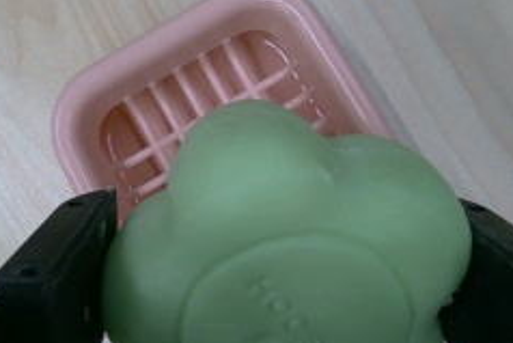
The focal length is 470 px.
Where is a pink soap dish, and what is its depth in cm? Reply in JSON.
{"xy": [89, 111], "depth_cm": 13.5}
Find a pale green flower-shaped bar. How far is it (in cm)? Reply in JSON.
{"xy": [287, 287], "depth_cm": 7.1}
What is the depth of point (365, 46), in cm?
16.3
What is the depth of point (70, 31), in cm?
17.0
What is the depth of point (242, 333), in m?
0.074
